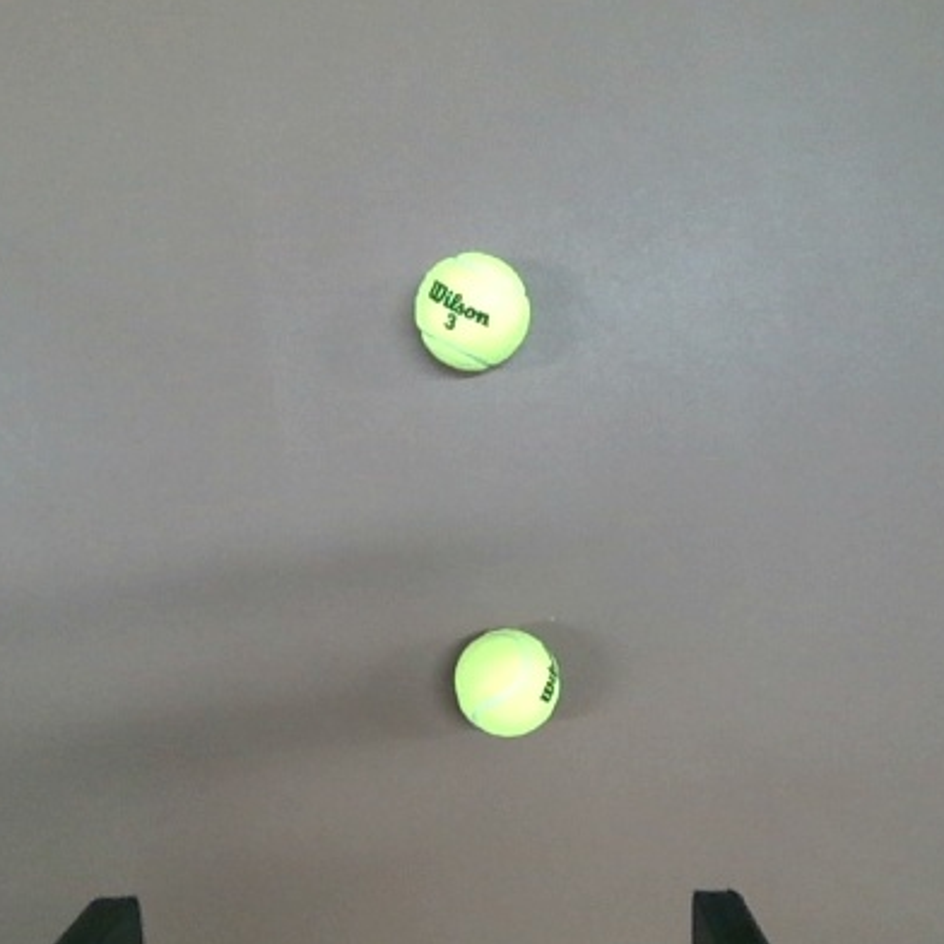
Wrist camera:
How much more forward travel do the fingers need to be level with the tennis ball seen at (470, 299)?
Measured along the approach axis, the fingertips are short of the tennis ball seen at (470, 299) by 391 mm.
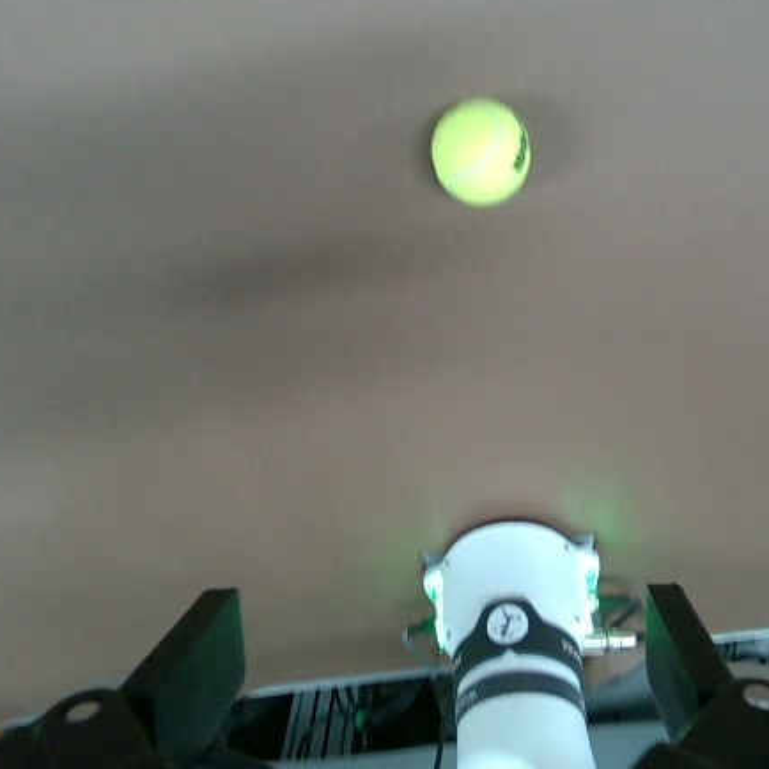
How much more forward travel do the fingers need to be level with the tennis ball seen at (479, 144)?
Measured along the approach axis, the fingertips are short of the tennis ball seen at (479, 144) by 299 mm.
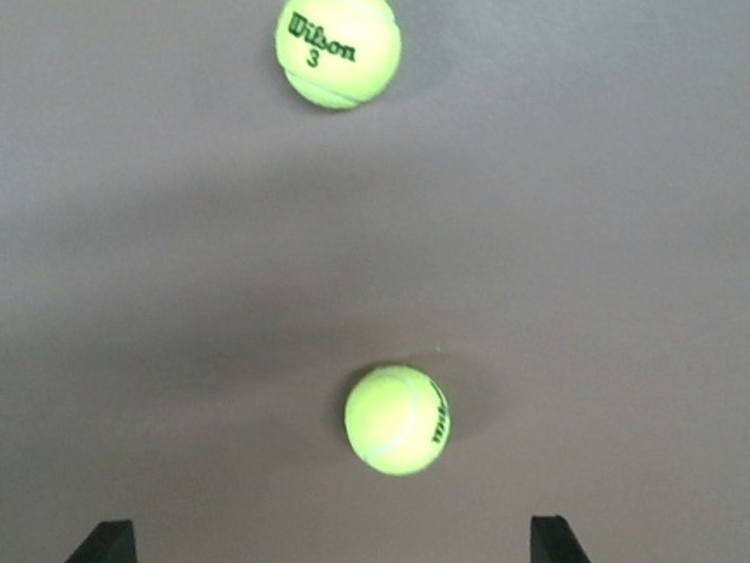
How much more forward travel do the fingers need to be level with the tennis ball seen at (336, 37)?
Measured along the approach axis, the fingertips are short of the tennis ball seen at (336, 37) by 200 mm.
